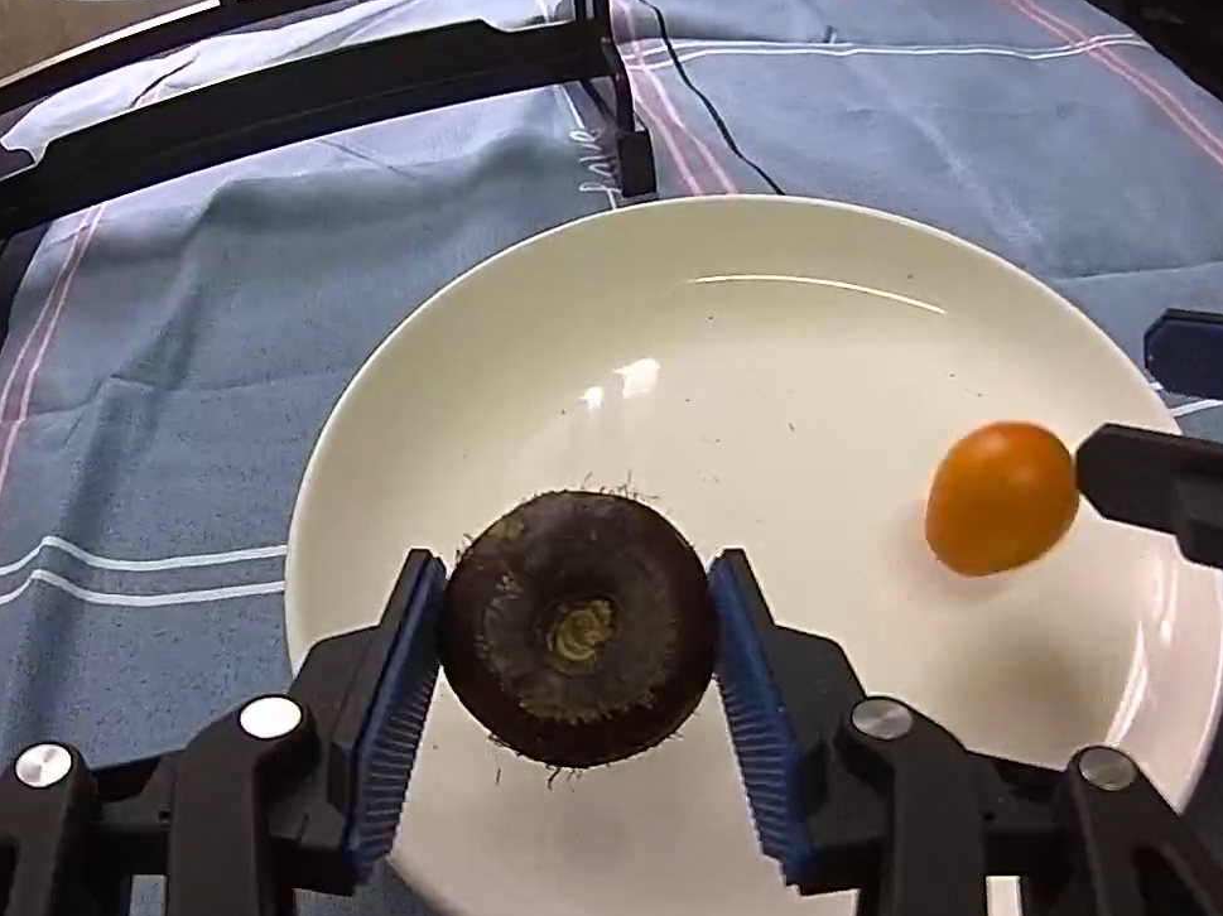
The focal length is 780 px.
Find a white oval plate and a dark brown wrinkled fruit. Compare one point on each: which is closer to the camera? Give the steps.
White oval plate: pixel (762, 367), depth ≈ 25.2 cm
Dark brown wrinkled fruit: pixel (581, 618), depth ≈ 10.9 cm
Depths: 10.9 < 25.2
Answer: dark brown wrinkled fruit
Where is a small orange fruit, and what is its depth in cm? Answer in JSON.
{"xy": [1001, 499], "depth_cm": 16.1}
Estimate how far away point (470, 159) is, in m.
0.377
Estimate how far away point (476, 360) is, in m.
0.243
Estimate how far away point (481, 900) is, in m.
0.126
